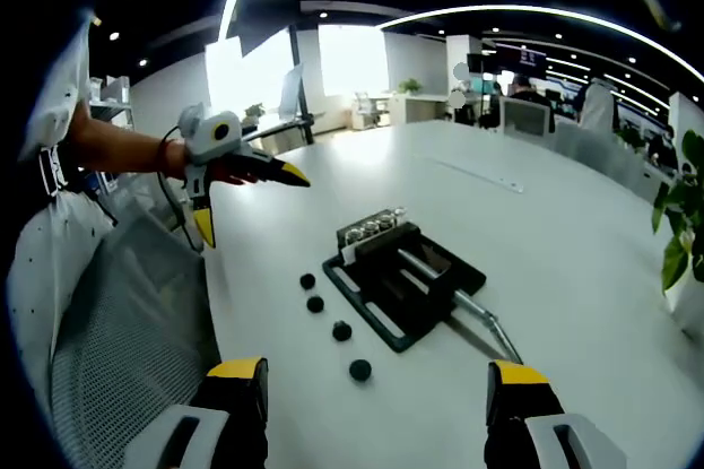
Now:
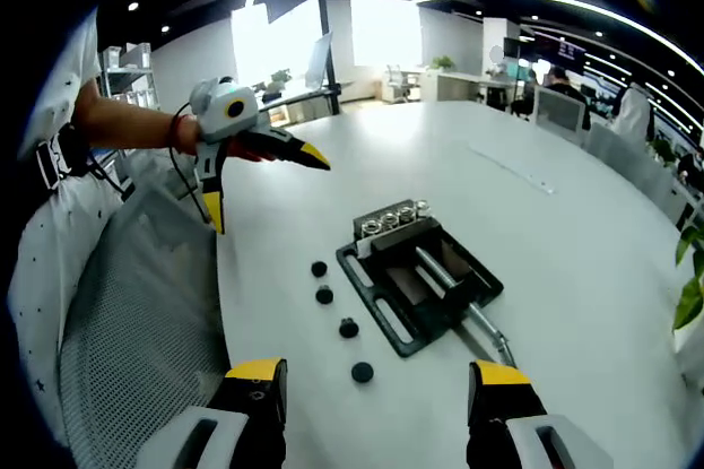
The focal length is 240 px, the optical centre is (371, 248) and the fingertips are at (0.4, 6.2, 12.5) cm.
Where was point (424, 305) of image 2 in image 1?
[411, 301]
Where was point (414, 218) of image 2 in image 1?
[392, 224]
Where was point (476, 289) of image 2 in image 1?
[460, 282]
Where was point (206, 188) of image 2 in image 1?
[196, 205]
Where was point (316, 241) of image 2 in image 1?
[303, 254]
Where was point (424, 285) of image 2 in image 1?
[410, 284]
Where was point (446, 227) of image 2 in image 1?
[425, 233]
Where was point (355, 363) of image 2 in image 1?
[352, 362]
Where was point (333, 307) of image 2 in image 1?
[325, 314]
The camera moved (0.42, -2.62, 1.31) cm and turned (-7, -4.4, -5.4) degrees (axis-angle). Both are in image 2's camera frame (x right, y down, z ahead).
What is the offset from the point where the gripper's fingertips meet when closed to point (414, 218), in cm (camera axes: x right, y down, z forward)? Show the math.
Match in image 1: (392, 224)
Lens distortion: small
With the camera's turn undone = (392, 224) rotated by (7, 4.4, 5.4) degrees = (415, 197)
Parallax in y = 197 - 218 = -21 px
Pixels from centre = 197 - 248 = -51 px
Depth = (focal length × move down - pixels from centre × move ahead) / parallax = (240 × (-2.62) - (-51) × 1.31) / (-21) = (-628.8 - (-66.81)) / (-21) = -561.99 / (-21) = 26.8 cm
Right of the camera = (x - centre x) × depth / focal length = (414 - 371) × 26.8 / 240 = 4.8 cm
Down from the camera = (y - centre y) × depth / focal length = (218 - 248) × 26.8 / 240 = -3.4 cm
Offset = (right, down, depth) - fingertips = (4.8, -3.4, 26.8) - (0.4, 6.2, 12.5) = (4.4, -9.6, 14.3) cm
Would the fingertips close on that exact spot? no
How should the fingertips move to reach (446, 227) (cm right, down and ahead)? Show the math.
Match in image 1: (425, 233)
Lens distortion: small
With the camera's turn undone = (425, 233) rotated by (7, 4.4, 5.4) degrees = (448, 209)
Parallax in y = 209 - 227 = -18 px
Pixels from centre = 209 - 248 = -39 px
Depth = (focal length × move down - pixels from centre × move ahead) / parallax = (240 × (-2.62) - (-39) × 1.31) / (-18) = (-628.8 - (-51.09)) / (-18) = -577.71 / (-18) = 32.1 cm
Right of the camera ≈ 10.4 cm
Down from the camera ≈ -2.8 cm
Offset = (right, down, depth) - fingertips = (10.4, -2.8, 32.1) - (0.4, 6.2, 12.5) = (10.0, -9.0, 19.6) cm
Would the fingertips close on that exact spot? no
